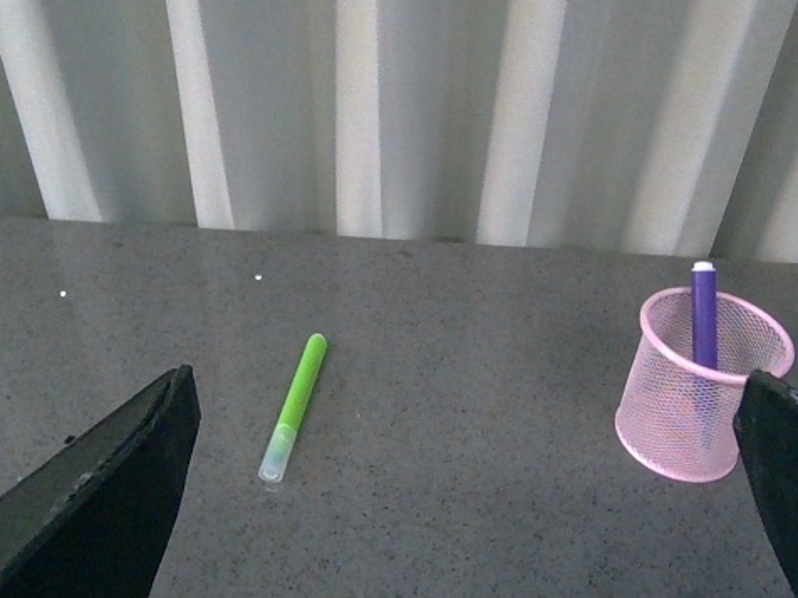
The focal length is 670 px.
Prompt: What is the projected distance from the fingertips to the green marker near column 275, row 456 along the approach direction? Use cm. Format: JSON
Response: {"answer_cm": 22.8}

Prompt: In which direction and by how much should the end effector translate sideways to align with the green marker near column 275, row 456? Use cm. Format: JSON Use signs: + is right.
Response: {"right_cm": -8.8}

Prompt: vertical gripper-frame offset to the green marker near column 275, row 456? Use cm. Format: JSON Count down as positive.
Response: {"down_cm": 25.5}

